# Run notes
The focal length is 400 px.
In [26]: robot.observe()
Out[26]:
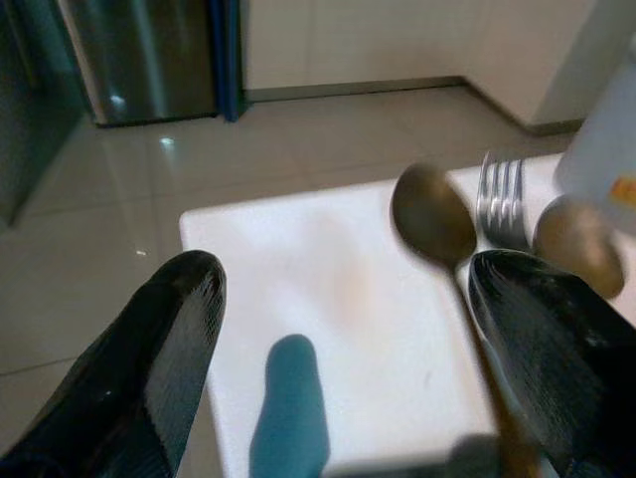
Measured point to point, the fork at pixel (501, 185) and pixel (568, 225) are 4 centimeters apart.
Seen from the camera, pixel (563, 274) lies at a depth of 8 centimeters.
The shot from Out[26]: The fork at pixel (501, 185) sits 23 centimeters from the camera.
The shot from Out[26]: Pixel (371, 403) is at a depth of 14 centimeters.
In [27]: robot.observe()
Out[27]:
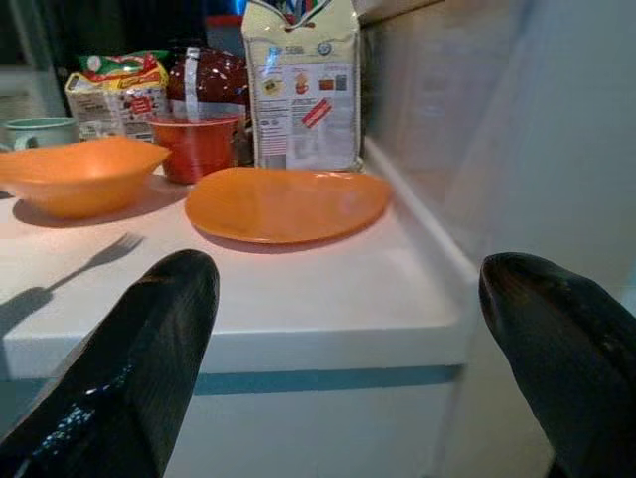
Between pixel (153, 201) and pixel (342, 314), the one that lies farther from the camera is pixel (153, 201).
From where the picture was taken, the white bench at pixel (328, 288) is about 30 centimeters away.
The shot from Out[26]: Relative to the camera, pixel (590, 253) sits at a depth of 20 centimeters.
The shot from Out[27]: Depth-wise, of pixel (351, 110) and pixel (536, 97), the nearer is pixel (536, 97).
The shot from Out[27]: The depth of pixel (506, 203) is 23 centimeters.
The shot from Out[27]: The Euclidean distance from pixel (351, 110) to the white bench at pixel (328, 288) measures 30 centimeters.
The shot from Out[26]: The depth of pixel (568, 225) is 21 centimeters.
